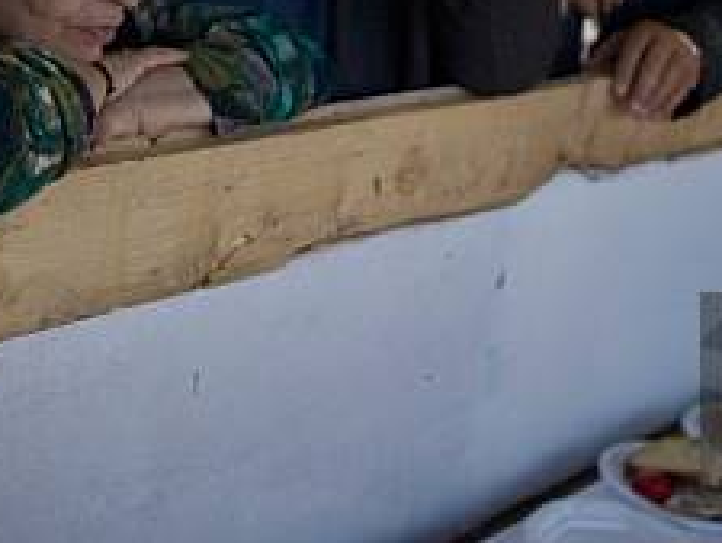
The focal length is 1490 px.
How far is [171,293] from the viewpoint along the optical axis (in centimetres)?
158

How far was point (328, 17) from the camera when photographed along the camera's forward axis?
6.10ft

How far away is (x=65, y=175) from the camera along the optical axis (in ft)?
4.64

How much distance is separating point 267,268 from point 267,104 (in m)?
0.20

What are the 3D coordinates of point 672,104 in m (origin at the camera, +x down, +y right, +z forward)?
(-0.24, 0.45, 2.14)

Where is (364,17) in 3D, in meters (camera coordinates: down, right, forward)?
(-0.32, 0.00, 1.87)

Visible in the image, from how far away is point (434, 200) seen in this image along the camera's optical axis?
73.6 inches

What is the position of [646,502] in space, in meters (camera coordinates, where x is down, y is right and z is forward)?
(0.33, 0.40, 2.10)

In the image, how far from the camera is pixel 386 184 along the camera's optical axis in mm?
1792

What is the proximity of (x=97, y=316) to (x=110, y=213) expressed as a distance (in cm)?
11

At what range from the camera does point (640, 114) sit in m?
2.15

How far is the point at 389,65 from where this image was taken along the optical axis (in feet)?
6.28

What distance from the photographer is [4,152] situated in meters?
1.27

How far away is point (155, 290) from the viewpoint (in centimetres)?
156

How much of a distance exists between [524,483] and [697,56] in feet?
2.25

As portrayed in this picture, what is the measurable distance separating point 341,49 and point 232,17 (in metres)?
0.28

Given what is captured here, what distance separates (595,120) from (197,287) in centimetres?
75
